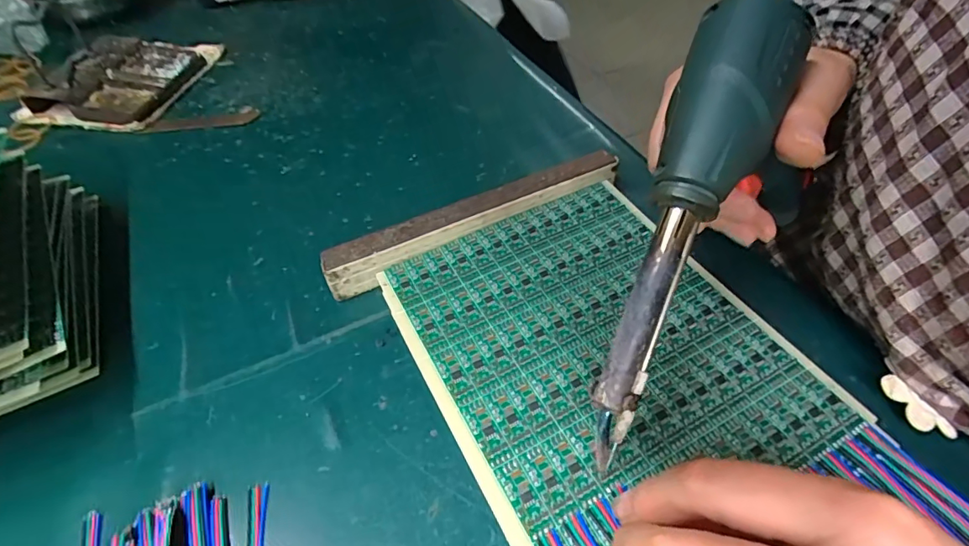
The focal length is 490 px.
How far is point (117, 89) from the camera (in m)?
0.442
